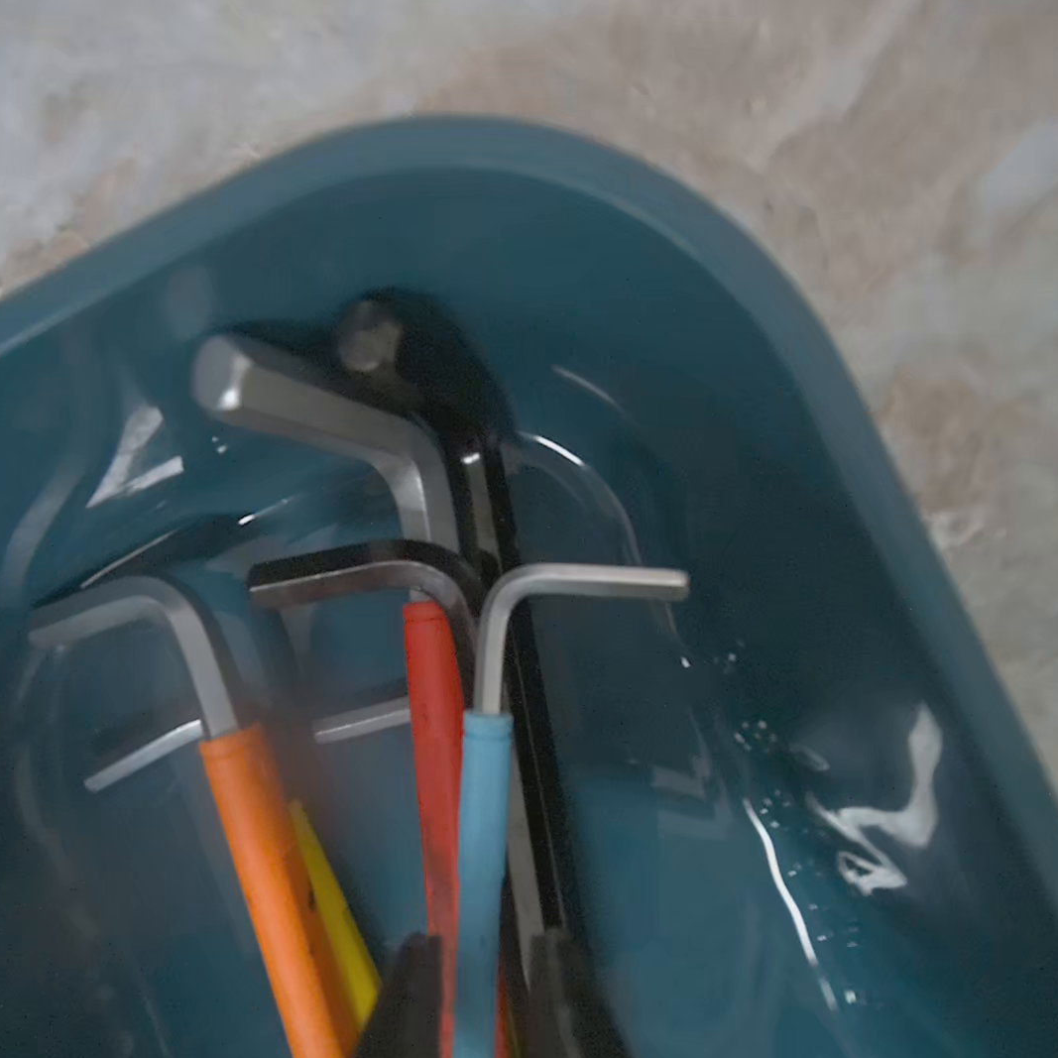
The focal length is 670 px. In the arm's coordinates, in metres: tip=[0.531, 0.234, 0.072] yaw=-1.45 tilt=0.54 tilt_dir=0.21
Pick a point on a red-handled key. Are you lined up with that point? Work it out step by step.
Red-handled key: pixel (430, 691)
Where the gripper would land: (494, 949)
Gap right in the image ≈ -0.012 m
Gap up in the image ≈ 0.033 m
Image right, in the arm's axes = (cos(yaw), sin(yaw)) = (cos(-1.45), sin(-1.45)) = (0.121, -0.993)
Image up, in the arm's axes = (-sin(yaw), cos(yaw)) = (0.993, 0.121)
Move = gap right * image right + gap up * image up = -0.012 * (0.121, -0.993) + 0.033 * (0.993, 0.121) = (0.031, 0.016) m
Goal = tip + move = (0.531, 0.234) + (0.031, 0.016) = (0.562, 0.250) m
Distance to move = sqrt(0.031^2 + 0.016^2) = 0.035 m
Lined up (within 0.02 m)? 0.035 >= 0.02, so no
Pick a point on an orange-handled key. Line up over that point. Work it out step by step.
Orange-handled key: pixel (264, 839)
Where the gripper would land: (494, 949)
Gap right in the image ≈ -0.045 m
Gap up in the image ≈ 0.006 m
Image right, in the arm's axes = (cos(yaw), sin(yaw)) = (cos(-1.45), sin(-1.45)) = (0.121, -0.993)
Image up, in the arm's axes = (-sin(yaw), cos(yaw)) = (0.993, 0.121)
Move = gap right * image right + gap up * image up = -0.045 * (0.121, -0.993) + 0.006 * (0.993, 0.121) = (0.001, 0.045) m
Goal = tip + move = (0.531, 0.234) + (0.001, 0.045) = (0.532, 0.279) m
Distance to move = sqrt(0.001^2 + 0.045^2) = 0.045 m
Lined up before moving (within 0.02 m)? 0.045 >= 0.02, so no
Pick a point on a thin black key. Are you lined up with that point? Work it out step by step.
Thin black key: pixel (495, 488)
Where the gripper would land: (494, 949)
Gap right in the image ≈ -0.002 m
Gap up in the image ≈ 0.069 m
Image right, in the arm's axes = (cos(yaw), sin(yaw)) = (cos(-1.45), sin(-1.45)) = (0.121, -0.993)
Image up, in the arm's axes = (-sin(yaw), cos(yaw)) = (0.993, 0.121)
Move = gap right * image right + gap up * image up = -0.002 * (0.121, -0.993) + 0.069 * (0.993, 0.121) = (0.068, 0.010) m
Goal = tip + move = (0.531, 0.234) + (0.068, 0.010) = (0.599, 0.244) m
Distance to move = sqrt(0.068^2 + 0.010^2) = 0.069 m
Lined up (within 0.02 m)? 0.069 >= 0.02, so no
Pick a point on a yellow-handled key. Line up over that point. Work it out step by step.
Yellow-handled key: pixel (329, 889)
Where the gripper would land: (494, 949)
Gap right in the image ≈ -0.036 m
Gap up in the image ≈ -0.007 m, after correcting for the viewing angle (in raw pixels, the point is above the landing spot)
Image right, in the arm's axes = (cos(yaw), sin(yaw)) = (cos(-1.45), sin(-1.45)) = (0.121, -0.993)
Image up, in the arm's axes = (-sin(yaw), cos(yaw)) = (0.993, 0.121)
Move = gap right * image right + gap up * image up = -0.036 * (0.121, -0.993) + (-0.007) * (0.993, 0.121) = (-0.011, 0.035) m
Goal = tip + move = (0.531, 0.234) + (-0.011, 0.035) = (0.520, 0.269) m
Distance to move = sqrt((-0.011)^2 + 0.035^2) = 0.037 m
Lined up before moving (within 0.02 m)? 0.037 >= 0.02, so no
